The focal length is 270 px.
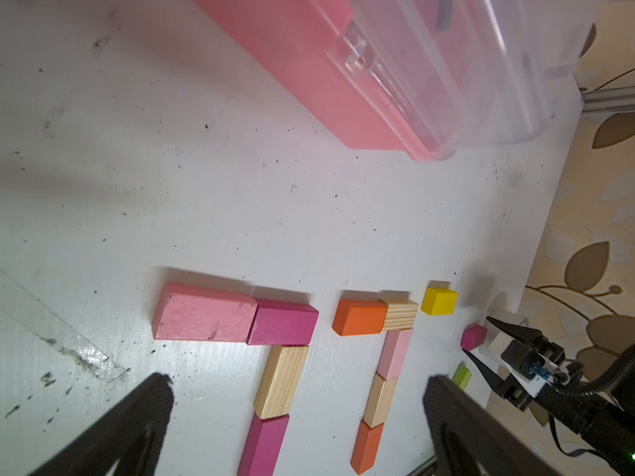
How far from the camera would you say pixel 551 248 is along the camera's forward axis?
658 mm

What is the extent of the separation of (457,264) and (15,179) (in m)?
0.45

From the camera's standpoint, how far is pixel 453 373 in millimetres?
483

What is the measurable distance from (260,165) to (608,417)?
0.51 meters

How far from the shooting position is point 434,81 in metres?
0.12

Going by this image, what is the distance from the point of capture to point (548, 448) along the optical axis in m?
0.62

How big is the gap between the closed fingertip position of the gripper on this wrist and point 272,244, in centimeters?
11.8

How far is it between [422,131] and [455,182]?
0.22 m

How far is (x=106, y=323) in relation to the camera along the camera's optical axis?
144 mm

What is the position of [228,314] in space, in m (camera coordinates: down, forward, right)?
(0.048, 0.173, -0.060)

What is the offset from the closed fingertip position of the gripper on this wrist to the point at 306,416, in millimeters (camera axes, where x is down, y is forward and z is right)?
(118, 173, -6)

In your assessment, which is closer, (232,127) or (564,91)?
(232,127)

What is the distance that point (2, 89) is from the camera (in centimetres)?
10.3

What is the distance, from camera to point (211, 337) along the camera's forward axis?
169 millimetres

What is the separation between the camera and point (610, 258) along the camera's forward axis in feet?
1.94

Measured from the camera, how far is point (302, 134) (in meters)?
0.20

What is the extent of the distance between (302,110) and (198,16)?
0.08 meters

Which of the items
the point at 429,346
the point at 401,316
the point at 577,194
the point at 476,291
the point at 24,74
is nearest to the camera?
the point at 24,74

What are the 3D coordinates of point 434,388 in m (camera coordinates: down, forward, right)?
(0.048, 0.093, 0.039)

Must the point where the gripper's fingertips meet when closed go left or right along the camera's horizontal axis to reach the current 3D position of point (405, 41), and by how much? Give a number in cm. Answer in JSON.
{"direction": "right", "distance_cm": 4.2}

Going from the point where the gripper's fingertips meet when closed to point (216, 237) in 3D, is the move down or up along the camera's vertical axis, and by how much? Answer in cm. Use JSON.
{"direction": "up", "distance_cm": 5.0}

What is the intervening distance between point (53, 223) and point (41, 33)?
0.08 meters

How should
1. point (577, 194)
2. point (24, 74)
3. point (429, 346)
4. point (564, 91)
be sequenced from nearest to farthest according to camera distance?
point (24, 74) → point (429, 346) → point (564, 91) → point (577, 194)

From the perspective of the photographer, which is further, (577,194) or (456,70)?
(577,194)

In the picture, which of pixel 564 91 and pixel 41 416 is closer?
pixel 41 416

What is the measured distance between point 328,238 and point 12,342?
0.20 m

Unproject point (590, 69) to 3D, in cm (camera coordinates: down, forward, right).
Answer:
(-29.9, 53.6, 51.3)
